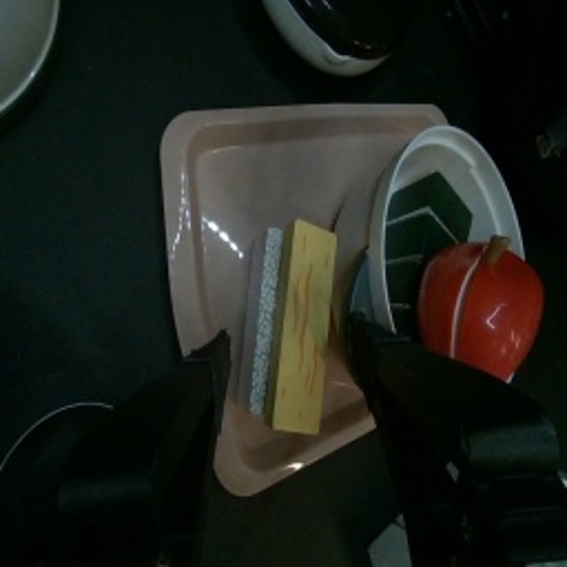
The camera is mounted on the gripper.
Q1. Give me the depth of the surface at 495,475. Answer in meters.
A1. Roughly 0.071 m.

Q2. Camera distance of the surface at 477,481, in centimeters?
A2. 7.1 cm or so.

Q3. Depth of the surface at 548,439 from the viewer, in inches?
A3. The depth is 2.8 in.

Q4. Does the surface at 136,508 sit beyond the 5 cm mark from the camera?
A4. yes

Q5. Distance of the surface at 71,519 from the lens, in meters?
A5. Roughly 0.068 m from the viewpoint.

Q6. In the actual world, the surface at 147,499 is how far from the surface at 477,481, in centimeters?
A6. I'd say 6.7 cm.

